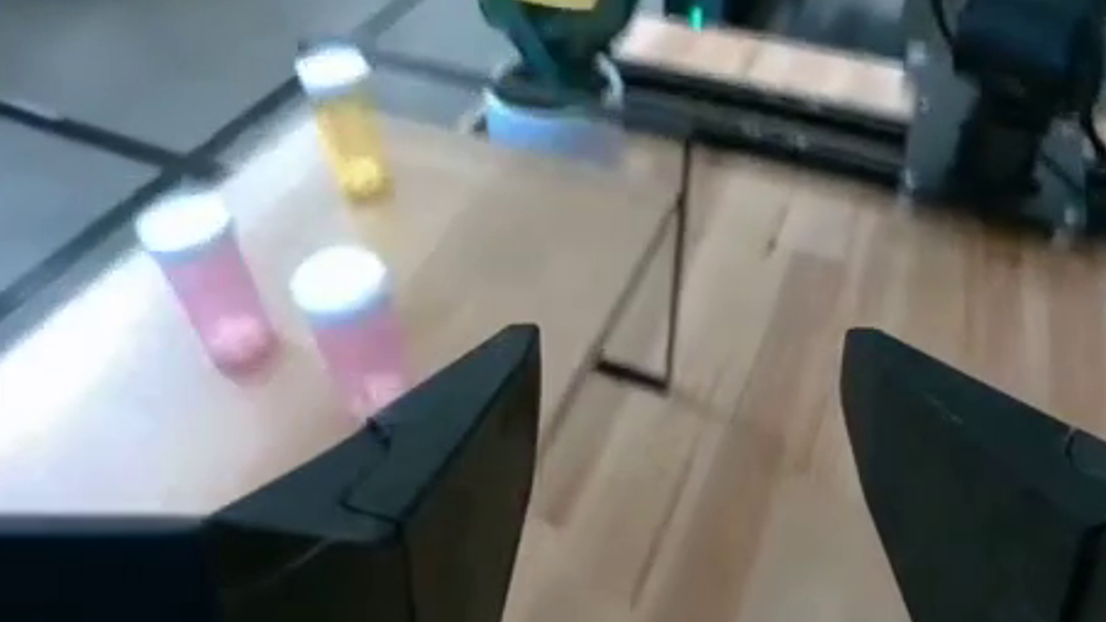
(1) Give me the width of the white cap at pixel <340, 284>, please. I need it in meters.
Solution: ~0.027 m
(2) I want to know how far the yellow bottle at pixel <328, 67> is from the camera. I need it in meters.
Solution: ~0.326 m
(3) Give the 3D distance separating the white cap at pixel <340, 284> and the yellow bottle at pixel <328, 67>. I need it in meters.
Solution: ~0.132 m
